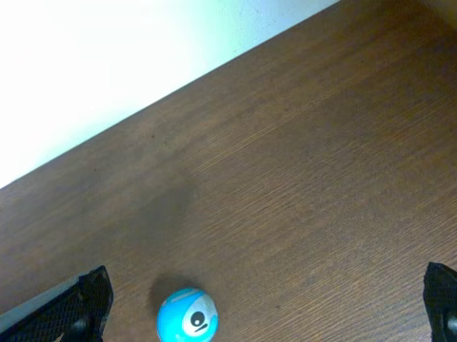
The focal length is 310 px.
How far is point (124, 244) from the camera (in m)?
0.38
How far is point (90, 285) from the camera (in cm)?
8.7
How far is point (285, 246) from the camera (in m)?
0.35
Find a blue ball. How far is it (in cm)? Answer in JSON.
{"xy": [188, 318], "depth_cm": 28.1}
